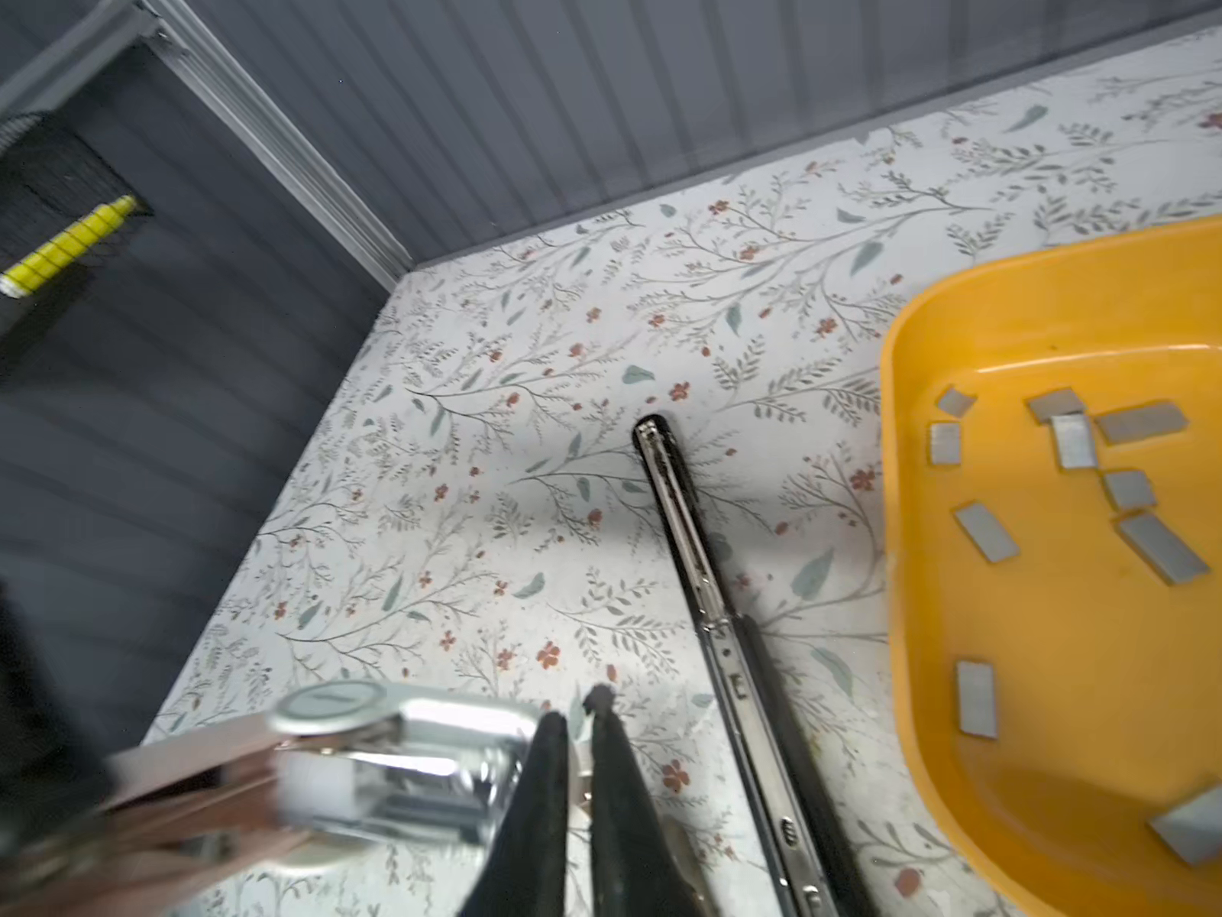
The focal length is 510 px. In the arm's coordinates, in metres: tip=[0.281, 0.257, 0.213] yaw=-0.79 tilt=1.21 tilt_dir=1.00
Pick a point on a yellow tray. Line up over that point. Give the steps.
Yellow tray: pixel (1031, 804)
Going straight down, the gripper lands at: (783, 824)
Gap right in the image ≈ 0.089 m
Gap up in the image ≈ 0.003 m
Image right, in the arm's axes = (cos(yaw), sin(yaw)) = (cos(-0.79), sin(-0.79)) = (0.704, -0.710)
Image up, in the arm's axes = (-sin(yaw), cos(yaw)) = (0.710, 0.704)
Move = gap right * image right + gap up * image up = 0.089 * (0.704, -0.710) + 0.003 * (0.710, 0.704) = (0.065, -0.061) m
Goal = tip + move = (0.281, 0.257) + (0.065, -0.061) = (0.346, 0.196) m
Distance to move = sqrt(0.065^2 + (-0.061)^2) = 0.089 m
Lined up already (within 0.02 m)? 0.089 >= 0.02, so no
